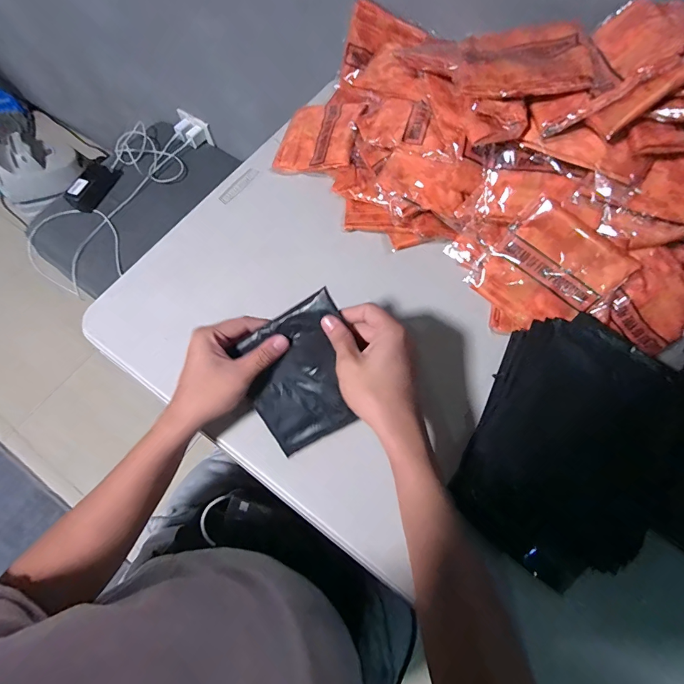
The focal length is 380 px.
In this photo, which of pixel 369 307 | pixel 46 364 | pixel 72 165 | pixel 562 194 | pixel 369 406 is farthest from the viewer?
pixel 46 364

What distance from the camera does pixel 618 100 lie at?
1.137 ft

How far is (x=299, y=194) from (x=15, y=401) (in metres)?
1.849

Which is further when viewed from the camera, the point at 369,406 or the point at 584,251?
the point at 584,251

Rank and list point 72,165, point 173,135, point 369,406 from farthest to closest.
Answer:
point 72,165 > point 173,135 > point 369,406

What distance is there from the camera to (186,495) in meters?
0.551

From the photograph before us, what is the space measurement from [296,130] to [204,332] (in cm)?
38.7

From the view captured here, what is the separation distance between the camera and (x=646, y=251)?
16.10 inches

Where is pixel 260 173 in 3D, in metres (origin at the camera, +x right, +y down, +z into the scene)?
(-0.124, -0.257, 0.572)

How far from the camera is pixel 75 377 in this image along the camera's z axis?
1250 millimetres

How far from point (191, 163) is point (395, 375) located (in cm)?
105.9

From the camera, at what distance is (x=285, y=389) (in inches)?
15.43

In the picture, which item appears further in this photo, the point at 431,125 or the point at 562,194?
the point at 431,125

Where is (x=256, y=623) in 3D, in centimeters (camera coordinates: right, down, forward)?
(-7.4, 24.3, 32.3)

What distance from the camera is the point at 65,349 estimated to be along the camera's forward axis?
178.3 cm

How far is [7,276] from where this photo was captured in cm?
161.0

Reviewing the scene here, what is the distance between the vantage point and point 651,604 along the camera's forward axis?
42.0cm

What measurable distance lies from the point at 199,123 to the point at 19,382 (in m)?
1.453

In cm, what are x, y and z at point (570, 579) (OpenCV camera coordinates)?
(20.5, 21.3, 33.7)

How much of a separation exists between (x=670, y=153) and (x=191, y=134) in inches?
43.92

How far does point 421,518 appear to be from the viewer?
0.995 ft

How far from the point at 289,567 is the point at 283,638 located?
5.52 inches

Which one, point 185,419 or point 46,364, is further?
point 46,364
